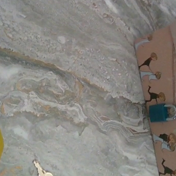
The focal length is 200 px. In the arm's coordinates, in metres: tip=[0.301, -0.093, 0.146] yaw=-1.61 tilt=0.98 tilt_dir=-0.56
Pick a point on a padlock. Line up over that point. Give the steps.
Padlock: pixel (159, 112)
Spot straight below the gripper: (17, 137)
Gap right in the image ≈ 0.183 m
Gap up in the image ≈ 0.032 m
Image right, in the arm's axes = (cos(yaw), sin(yaw)) = (cos(-1.61), sin(-1.61)) = (-0.039, -0.999)
Image up, in the arm's axes = (-sin(yaw), cos(yaw)) = (0.999, -0.039)
Move = gap right × image right + gap up × image up = 0.183 × (-0.039, -0.999) + 0.032 × (0.999, -0.039) = (0.025, -0.184) m
New position = tip + move = (0.301, -0.093) + (0.025, -0.184) = (0.326, -0.277) m
Distance to move = √(0.025² + (-0.184)²) = 0.186 m
Lined up before the move (within 0.02 m)? 0.186 ≥ 0.02, so no
